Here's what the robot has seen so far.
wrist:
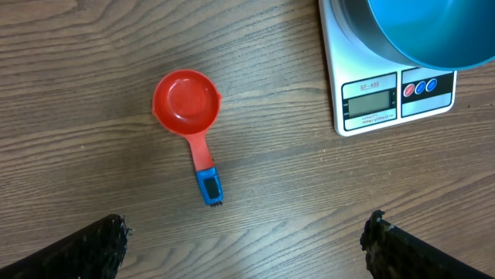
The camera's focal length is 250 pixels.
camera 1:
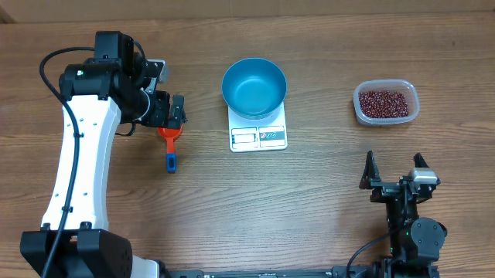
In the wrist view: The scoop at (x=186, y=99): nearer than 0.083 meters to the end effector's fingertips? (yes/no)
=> No
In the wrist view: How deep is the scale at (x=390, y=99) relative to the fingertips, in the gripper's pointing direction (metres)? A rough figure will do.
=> 0.21
